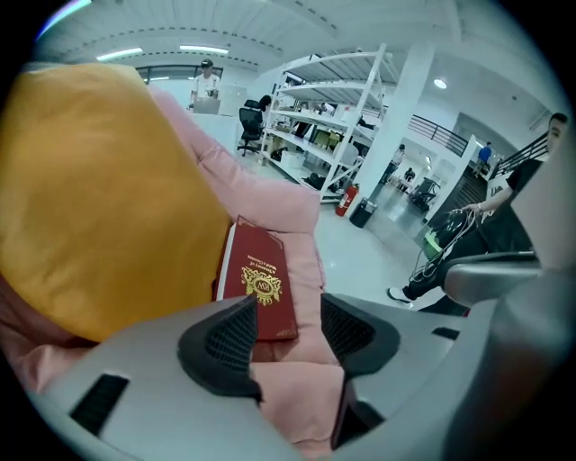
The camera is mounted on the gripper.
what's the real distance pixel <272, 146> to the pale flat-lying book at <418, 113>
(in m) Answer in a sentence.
The camera can't see the pale flat-lying book from here.
Pixel <290, 309> from pixel <280, 120>, distance (m)? Answer in a sentence.
Pixel <280, 120> lies at a distance from pixel <290, 309> of about 6.218 m.
camera to the book distance pls
(in m) Answer in a sentence.
The distance from the camera to the book is 0.260 m.
